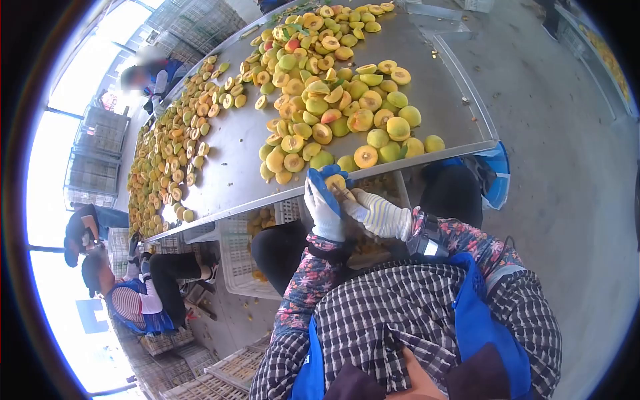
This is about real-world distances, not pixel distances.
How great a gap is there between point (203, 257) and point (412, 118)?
135.9 centimetres

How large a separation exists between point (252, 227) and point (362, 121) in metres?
0.789

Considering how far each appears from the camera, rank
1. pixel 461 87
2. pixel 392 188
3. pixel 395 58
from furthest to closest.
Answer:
pixel 392 188 > pixel 395 58 > pixel 461 87

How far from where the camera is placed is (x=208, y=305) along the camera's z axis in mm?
1179

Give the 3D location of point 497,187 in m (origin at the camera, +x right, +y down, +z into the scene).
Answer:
(0.562, -0.070, 0.567)

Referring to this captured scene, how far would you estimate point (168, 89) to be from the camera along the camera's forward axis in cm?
102.1

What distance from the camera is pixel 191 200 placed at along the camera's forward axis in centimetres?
73.8

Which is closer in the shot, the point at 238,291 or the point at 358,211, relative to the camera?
the point at 358,211

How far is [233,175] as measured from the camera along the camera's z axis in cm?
65.0

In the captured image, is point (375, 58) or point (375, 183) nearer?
point (375, 58)

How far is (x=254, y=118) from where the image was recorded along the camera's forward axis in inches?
25.83

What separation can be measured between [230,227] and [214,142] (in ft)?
1.362

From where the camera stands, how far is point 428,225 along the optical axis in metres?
0.320

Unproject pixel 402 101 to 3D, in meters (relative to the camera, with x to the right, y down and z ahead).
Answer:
(0.164, -0.277, 0.468)

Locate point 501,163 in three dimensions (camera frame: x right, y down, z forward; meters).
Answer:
(0.552, -0.148, 0.524)

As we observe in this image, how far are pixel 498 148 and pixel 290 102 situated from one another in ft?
2.251

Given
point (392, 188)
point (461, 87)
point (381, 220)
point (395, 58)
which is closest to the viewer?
point (381, 220)

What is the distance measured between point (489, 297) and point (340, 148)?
49.7cm

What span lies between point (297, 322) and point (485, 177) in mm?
768

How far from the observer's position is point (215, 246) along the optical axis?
3.864 ft

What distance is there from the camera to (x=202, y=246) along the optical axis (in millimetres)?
1121

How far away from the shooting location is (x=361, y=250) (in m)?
0.694

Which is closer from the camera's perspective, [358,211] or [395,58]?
[358,211]
